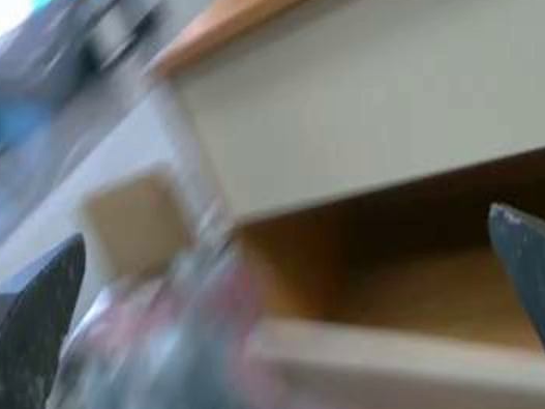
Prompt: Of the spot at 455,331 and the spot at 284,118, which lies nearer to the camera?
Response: the spot at 284,118

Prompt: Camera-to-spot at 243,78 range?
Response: ~49.3 cm

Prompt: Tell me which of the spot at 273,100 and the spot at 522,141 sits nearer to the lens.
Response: the spot at 522,141

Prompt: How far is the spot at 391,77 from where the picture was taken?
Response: ~43.7 cm

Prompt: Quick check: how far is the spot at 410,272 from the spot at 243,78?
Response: ~34.5 cm

